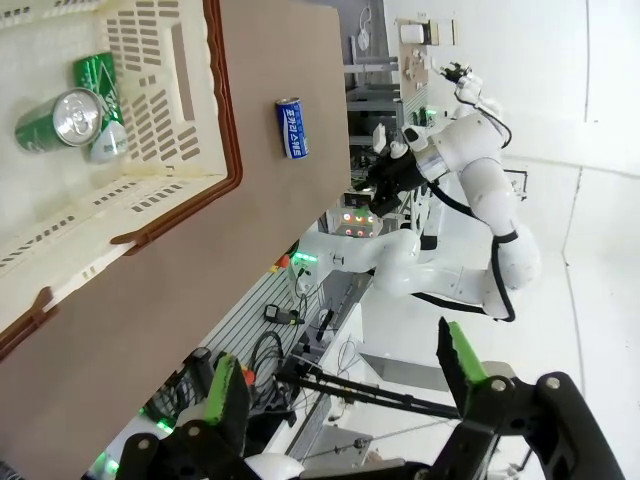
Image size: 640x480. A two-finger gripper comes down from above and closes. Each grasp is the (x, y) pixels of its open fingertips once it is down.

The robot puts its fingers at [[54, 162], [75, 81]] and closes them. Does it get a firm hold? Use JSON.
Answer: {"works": true}

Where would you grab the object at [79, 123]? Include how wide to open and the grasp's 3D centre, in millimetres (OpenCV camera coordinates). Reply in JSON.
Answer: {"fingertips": [[60, 82], [71, 157]], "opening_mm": 74, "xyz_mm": [-235, -117, 262]}

